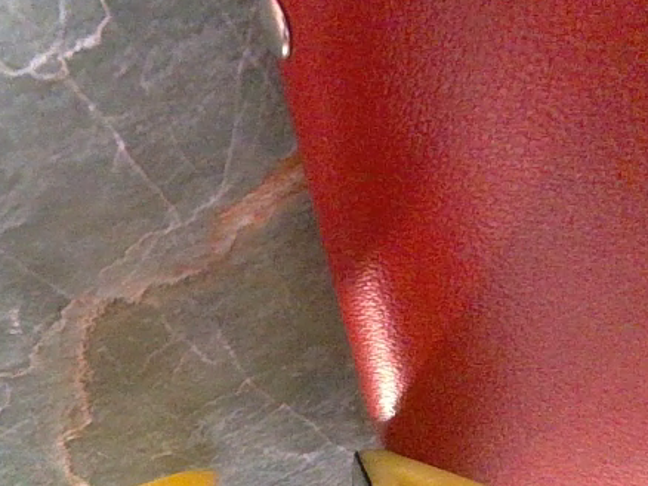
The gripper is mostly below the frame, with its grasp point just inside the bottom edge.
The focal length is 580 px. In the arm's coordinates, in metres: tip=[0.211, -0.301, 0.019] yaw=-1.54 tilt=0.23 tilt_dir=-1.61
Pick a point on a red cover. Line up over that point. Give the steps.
Red cover: at (522, 87)
Spot straight below the gripper: (275, 449)
Gap right in the picture ≈ 0.033 m
Gap up in the picture ≈ 0.059 m
Picture right, in the arm's axes = (cos(yaw), sin(yaw)) = (cos(-1.54), sin(-1.54)) = (0.031, -1.000)
Picture up, in the arm's axes = (-sin(yaw), cos(yaw)) = (1.000, 0.031)
Move = gap right × picture right + gap up × picture up = 0.033 × (0.031, -1.000) + 0.059 × (1.000, 0.031) = (0.060, -0.031) m
Goal = tip + move = (0.211, -0.301) + (0.060, -0.031) = (0.271, -0.332) m
Length of the move = √(0.060² + (-0.031)²) = 0.068 m
Lined up already (within 0.02 m)? 0.068 ≥ 0.02, so no
